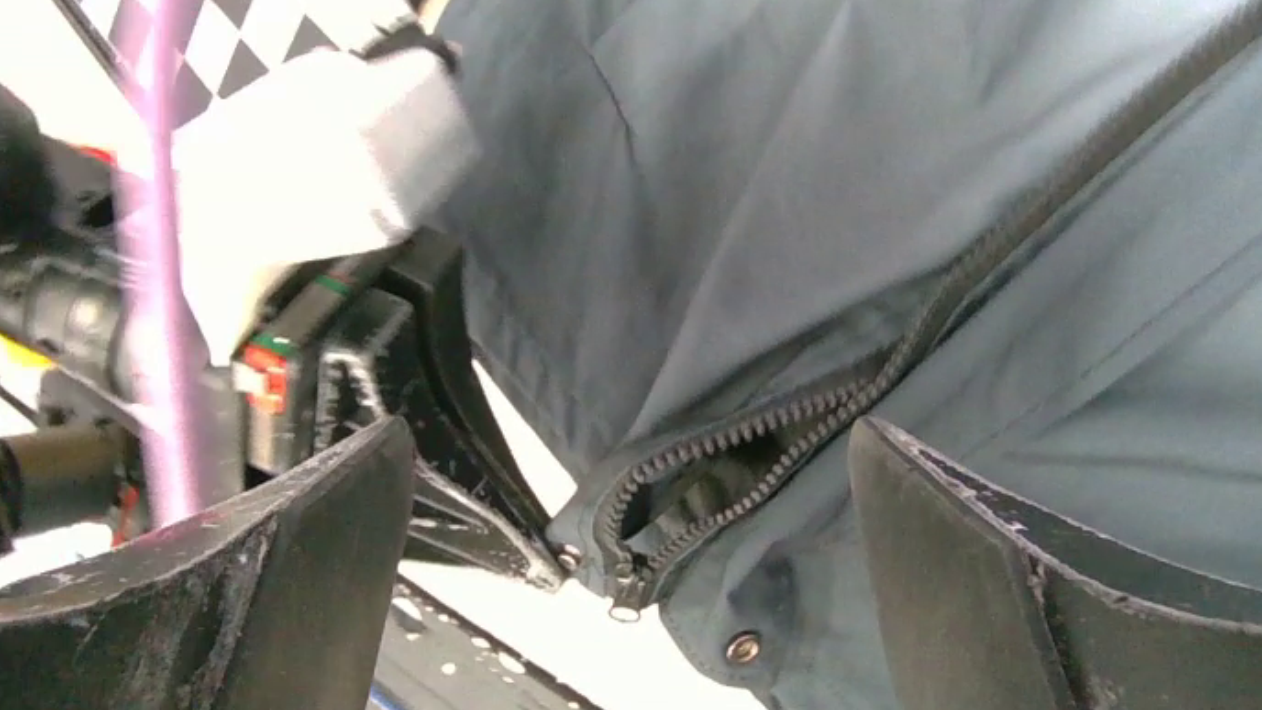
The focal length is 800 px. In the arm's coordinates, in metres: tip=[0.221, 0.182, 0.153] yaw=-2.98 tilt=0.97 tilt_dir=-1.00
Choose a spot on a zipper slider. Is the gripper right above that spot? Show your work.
Zipper slider: pixel (626, 580)
Spot straight below the gripper: (827, 387)
Offset right in the image ~ -0.055 m
Offset up in the image ~ -0.061 m
Image right, in the arm's axes = (cos(yaw), sin(yaw)) = (cos(-2.98), sin(-2.98)) = (-0.987, -0.161)
Image up, in the arm's axes = (-sin(yaw), cos(yaw)) = (0.161, -0.987)
Move = offset right * image right + offset up * image up = -0.055 * (-0.987, -0.161) + (-0.061) * (0.161, -0.987) = (0.044, 0.069) m
New position = tip + move = (0.221, 0.182) + (0.044, 0.069) = (0.265, 0.251) m
Distance to move = sqrt(0.044**2 + 0.069**2) = 0.082 m
Lined up (within 0.02 m)? 0.082 >= 0.02, so no
